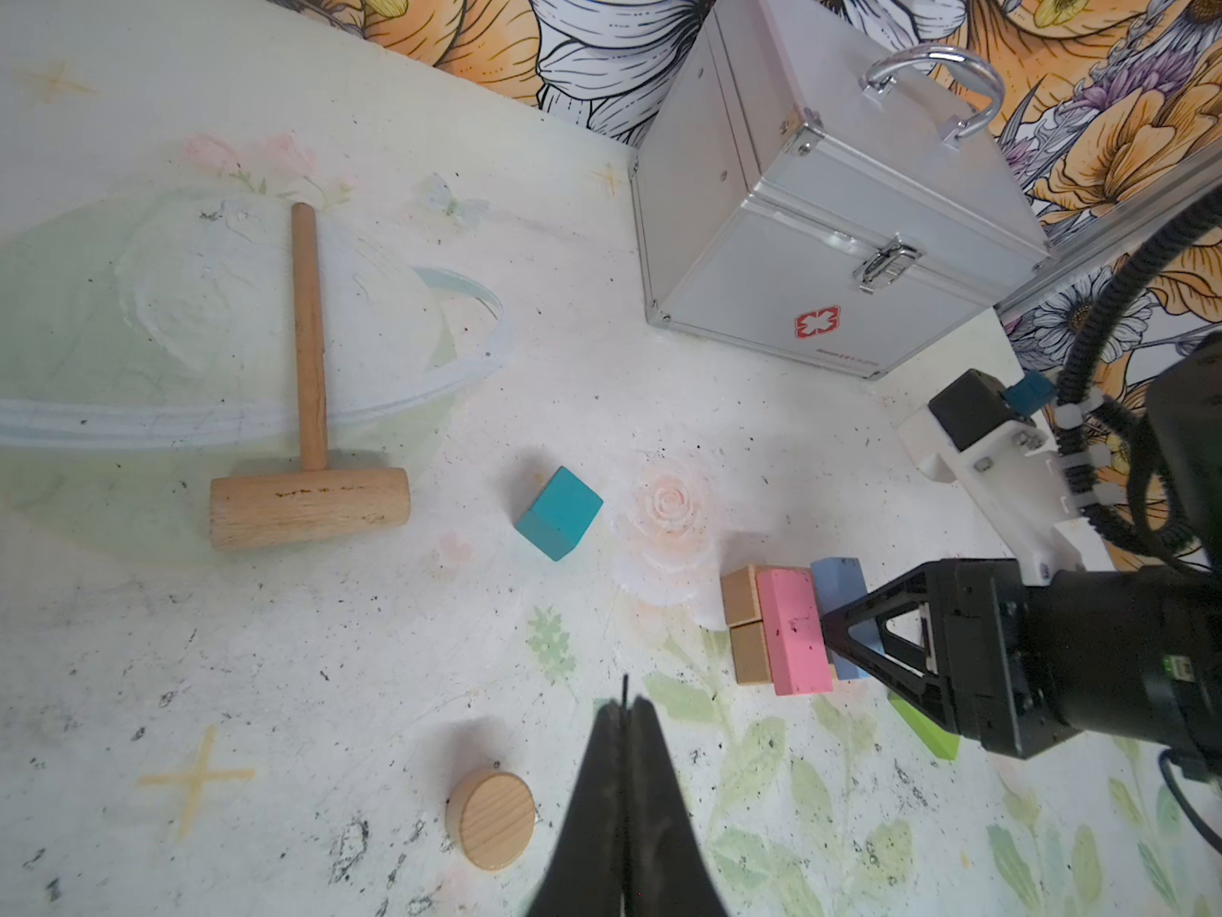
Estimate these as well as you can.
Would the teal wooden cube at (551,523) have a smaller row number than the pink brick at (801,670) in an image array where row 0 is the top?

yes

In a top-to-bottom list of what's in the photo, would the teal wooden cube at (551,523) be placed ahead of the pink brick at (801,670)?

yes

To tow the pink brick at (801,670) toward the nearer side edge of the picture, do you pull it left?

no

